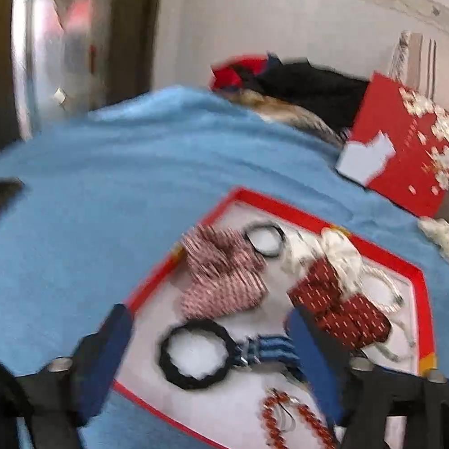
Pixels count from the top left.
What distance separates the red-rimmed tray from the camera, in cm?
15.6 centimeters
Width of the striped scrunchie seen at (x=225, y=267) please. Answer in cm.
5.7 centimeters
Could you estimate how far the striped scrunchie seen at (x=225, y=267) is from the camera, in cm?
22.0 centimeters
